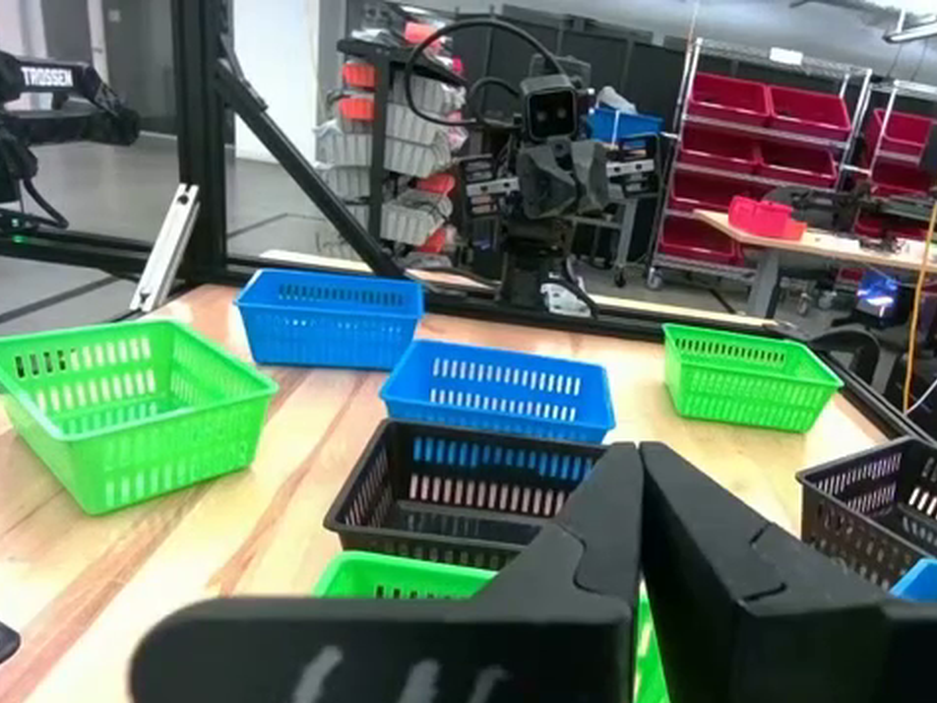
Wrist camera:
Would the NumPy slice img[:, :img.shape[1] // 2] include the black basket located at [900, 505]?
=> No.
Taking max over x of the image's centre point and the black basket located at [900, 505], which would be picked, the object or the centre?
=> The object.
